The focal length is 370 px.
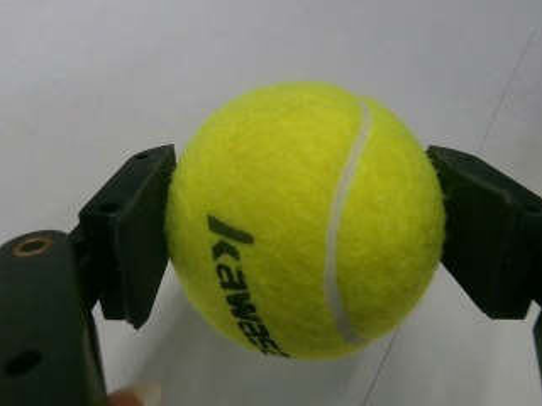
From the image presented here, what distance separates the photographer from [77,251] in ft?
0.244

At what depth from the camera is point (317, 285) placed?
7.1 centimetres

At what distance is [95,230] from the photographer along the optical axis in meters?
0.073

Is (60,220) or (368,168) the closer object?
(368,168)

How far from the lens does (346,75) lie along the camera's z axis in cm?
19.8

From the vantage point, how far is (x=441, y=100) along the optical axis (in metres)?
0.205

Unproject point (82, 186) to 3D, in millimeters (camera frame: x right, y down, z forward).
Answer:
(-72, -6, 140)

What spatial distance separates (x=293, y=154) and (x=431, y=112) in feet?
0.521

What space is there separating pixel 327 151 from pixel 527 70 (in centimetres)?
23.8

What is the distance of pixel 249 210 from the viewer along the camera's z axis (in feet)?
0.233

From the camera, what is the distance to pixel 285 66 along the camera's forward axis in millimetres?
191

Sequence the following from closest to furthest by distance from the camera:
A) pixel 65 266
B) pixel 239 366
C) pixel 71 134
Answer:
pixel 65 266, pixel 239 366, pixel 71 134

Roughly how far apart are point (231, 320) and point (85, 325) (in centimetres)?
3.4

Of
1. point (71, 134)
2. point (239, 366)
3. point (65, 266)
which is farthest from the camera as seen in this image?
point (71, 134)

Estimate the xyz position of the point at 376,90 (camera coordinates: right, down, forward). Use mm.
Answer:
(57, -61, 198)

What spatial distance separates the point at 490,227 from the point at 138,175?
0.266ft

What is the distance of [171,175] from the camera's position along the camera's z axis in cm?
10.0

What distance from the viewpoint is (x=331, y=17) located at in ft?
0.711

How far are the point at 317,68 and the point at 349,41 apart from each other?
3.4 centimetres

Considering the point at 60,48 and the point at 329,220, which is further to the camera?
the point at 60,48

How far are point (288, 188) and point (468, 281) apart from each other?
52 millimetres

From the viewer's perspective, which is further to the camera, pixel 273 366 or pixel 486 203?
pixel 273 366

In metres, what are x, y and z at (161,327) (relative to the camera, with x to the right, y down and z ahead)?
(-0.037, 0.042, 0.124)
